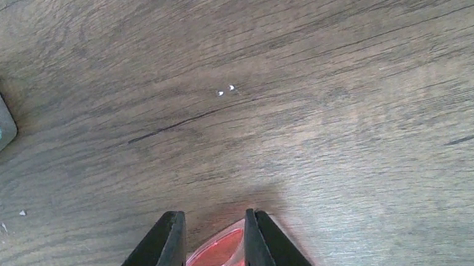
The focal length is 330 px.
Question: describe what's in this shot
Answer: A brown wood-grain surface with a few tiny shiny bits on it, a grey object cut off at the left edge, and two black gripper fingers at the bottom by a curved reddish-pink object.

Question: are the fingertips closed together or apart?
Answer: The fingertips are apart, with a gap between them.

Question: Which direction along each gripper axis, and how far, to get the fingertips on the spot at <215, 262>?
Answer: Right 1 millimetre / down 115 millimetres / forward 86 millimetres

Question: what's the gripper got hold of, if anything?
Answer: There's a reddish-pink object with a curved rim at the gripper fingers, but it's not clear whether they are actually gripping it.

